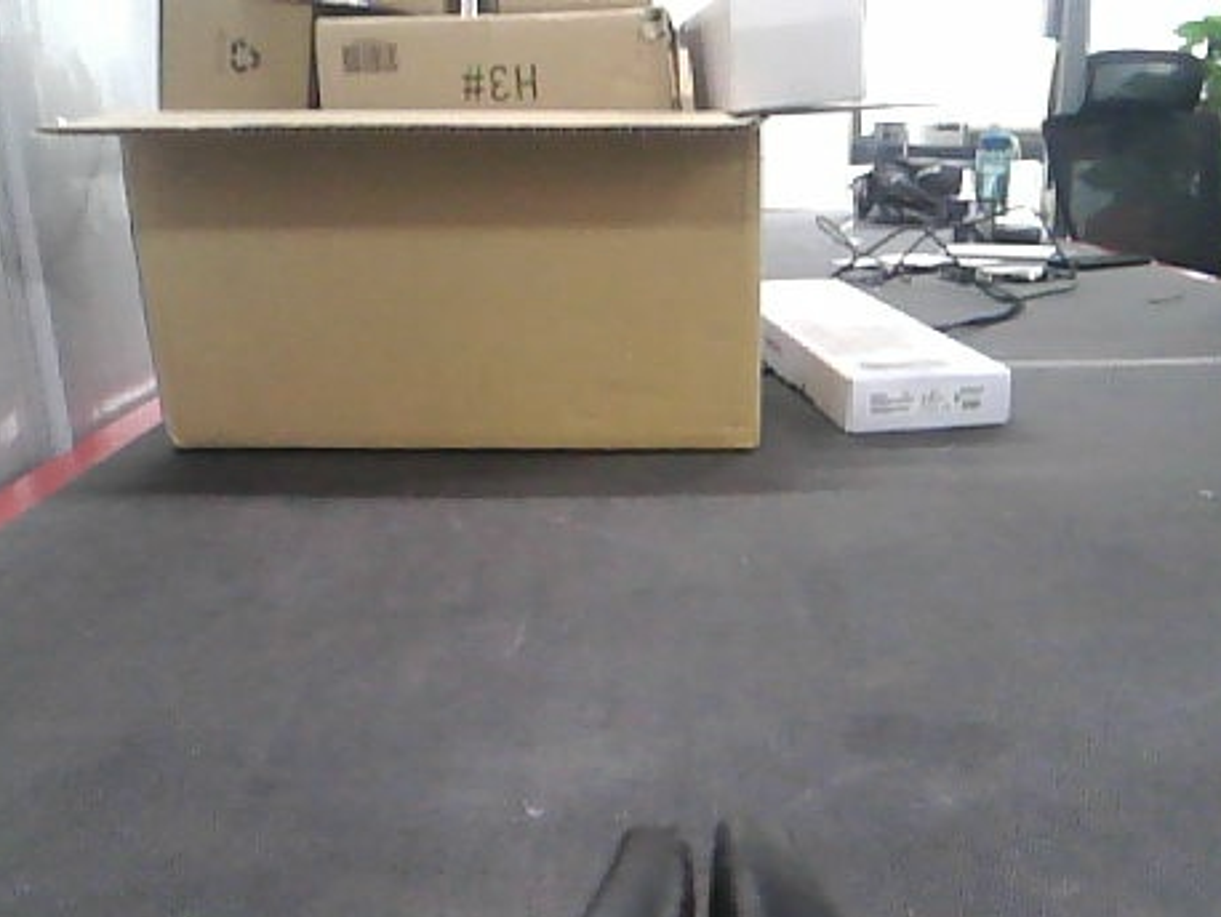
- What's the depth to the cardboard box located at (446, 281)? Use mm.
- It's about 948 mm away.
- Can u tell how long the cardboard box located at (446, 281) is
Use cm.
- I'd put the cardboard box located at (446, 281) at 44.2 cm.
